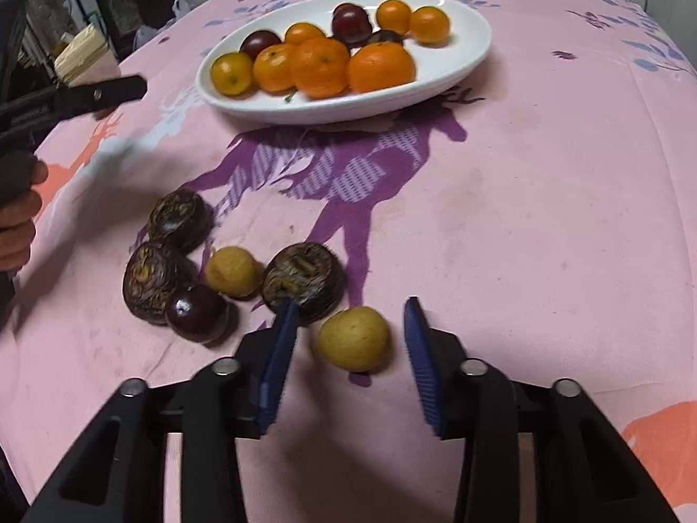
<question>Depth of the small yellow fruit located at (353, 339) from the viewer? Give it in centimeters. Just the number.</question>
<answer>10.9</answer>
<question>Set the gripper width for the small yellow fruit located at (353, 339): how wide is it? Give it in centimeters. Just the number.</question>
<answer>3.0</answer>
